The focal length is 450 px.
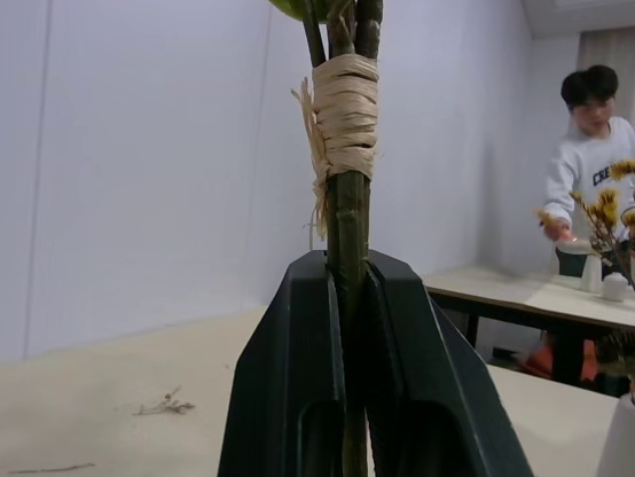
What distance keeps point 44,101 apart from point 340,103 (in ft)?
1.972

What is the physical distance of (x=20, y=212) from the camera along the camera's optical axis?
1.801 feet

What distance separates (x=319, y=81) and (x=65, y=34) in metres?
0.620

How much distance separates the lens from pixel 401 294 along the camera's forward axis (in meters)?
0.072

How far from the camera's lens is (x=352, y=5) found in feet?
0.305

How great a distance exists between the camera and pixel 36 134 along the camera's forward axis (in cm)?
55.2

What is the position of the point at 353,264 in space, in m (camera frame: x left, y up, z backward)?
(-0.007, -0.005, -0.085)

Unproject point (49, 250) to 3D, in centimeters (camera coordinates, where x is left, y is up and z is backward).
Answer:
(35.1, -1.6, -58.4)

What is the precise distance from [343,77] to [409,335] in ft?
0.170

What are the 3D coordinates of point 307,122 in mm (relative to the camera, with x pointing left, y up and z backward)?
(2, 24, -92)

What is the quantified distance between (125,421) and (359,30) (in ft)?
1.537

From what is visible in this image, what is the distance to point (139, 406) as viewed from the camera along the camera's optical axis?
486mm

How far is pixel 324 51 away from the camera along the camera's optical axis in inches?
4.02

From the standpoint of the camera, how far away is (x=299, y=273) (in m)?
0.079

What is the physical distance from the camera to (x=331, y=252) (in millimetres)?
87

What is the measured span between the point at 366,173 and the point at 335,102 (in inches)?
0.60

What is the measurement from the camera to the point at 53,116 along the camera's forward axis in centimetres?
56.6

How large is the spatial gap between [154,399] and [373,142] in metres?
0.502
